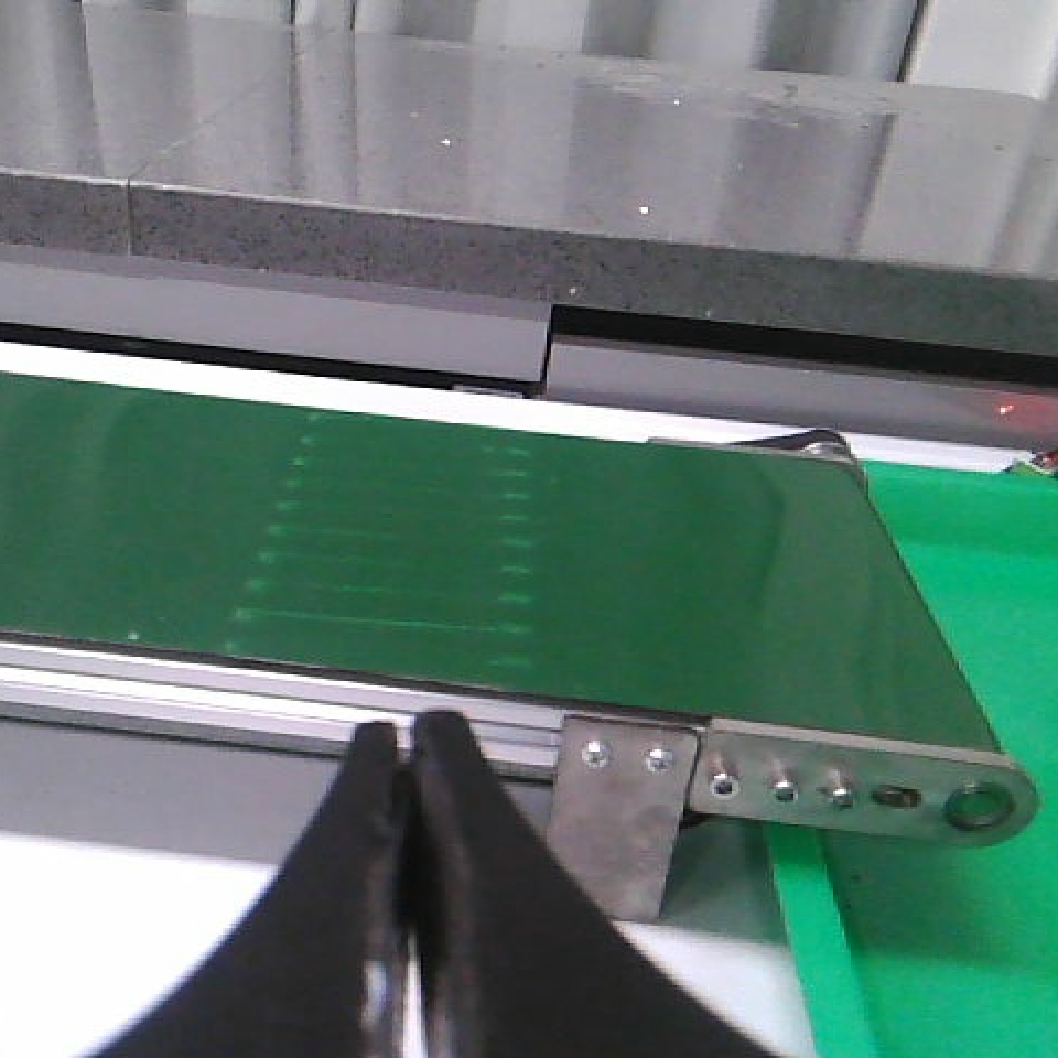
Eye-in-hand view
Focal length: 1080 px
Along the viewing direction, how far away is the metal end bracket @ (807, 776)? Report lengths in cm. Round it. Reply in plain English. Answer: The distance from the camera to the metal end bracket @ (807, 776) is 27 cm.
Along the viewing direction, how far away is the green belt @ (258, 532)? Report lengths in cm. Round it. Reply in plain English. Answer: The distance from the camera to the green belt @ (258, 532) is 33 cm.
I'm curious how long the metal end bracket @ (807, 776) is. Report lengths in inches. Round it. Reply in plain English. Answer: Taking its longest dimension, the metal end bracket @ (807, 776) measures about 3 in.
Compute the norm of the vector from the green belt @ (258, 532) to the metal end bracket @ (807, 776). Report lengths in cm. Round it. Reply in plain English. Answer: Measured point to point, the green belt @ (258, 532) and the metal end bracket @ (807, 776) are 17 cm apart.
